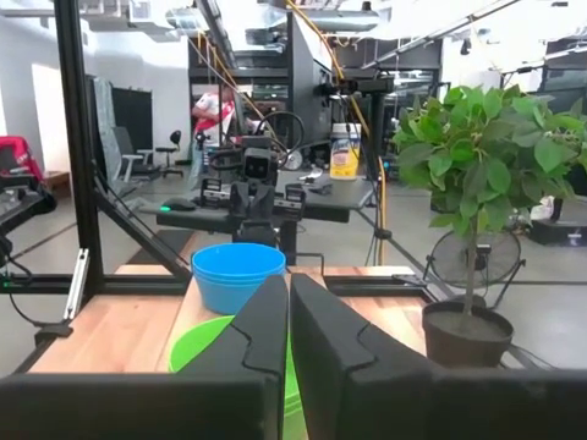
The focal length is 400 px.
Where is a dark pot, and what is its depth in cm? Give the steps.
Position in the image: (456, 350)
Edge pixels: (426, 334), (511, 334)
Span in the image = 511 - 426 = 85 px
True span ~ 11.3 cm
Depth = focal length * true span / span in the image = 400 * 11.3 / 85 = 53.2 cm
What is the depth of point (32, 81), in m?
5.020
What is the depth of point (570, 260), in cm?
341.4
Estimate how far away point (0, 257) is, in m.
0.873
